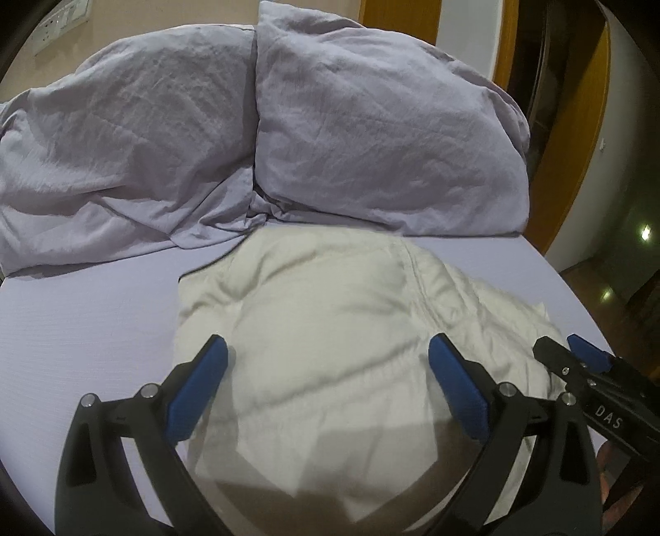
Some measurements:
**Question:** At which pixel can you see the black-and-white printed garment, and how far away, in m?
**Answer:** I can't spot any black-and-white printed garment.

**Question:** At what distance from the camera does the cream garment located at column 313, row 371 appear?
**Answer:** 0.106 m

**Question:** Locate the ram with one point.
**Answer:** I'd need a view that shows the ram, and this one doesn't.

